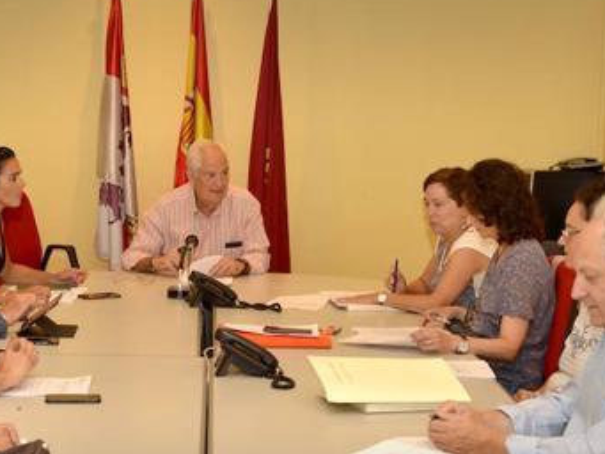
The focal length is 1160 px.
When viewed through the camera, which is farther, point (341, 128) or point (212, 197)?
point (341, 128)

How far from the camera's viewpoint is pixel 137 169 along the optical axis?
22.0ft

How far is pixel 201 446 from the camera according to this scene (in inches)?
106

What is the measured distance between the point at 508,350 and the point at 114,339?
4.29 ft

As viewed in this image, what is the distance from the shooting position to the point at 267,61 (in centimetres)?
654

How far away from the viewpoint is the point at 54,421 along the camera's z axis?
284 cm

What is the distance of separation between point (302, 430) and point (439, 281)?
222cm

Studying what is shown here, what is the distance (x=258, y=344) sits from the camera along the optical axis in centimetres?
353

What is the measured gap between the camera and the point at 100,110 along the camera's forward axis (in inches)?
258

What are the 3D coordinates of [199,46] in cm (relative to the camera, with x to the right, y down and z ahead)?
(-57, -100, 644)

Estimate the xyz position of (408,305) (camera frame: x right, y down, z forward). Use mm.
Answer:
(419, 312, 4628)

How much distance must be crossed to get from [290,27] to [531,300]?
3.18 metres

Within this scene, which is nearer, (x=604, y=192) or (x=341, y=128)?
(x=604, y=192)

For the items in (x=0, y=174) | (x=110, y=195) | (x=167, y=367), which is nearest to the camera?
(x=167, y=367)

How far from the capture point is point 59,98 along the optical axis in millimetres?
6597

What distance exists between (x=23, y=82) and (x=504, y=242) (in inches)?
136

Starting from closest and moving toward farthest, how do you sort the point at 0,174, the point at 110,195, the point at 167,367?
the point at 167,367, the point at 0,174, the point at 110,195

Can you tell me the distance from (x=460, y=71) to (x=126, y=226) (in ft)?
6.95

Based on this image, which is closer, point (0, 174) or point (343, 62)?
point (0, 174)

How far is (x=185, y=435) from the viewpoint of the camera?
9.02 ft

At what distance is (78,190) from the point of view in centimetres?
665

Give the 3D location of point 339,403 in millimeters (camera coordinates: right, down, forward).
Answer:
(96, 460, 3036)

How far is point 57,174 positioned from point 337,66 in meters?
1.74
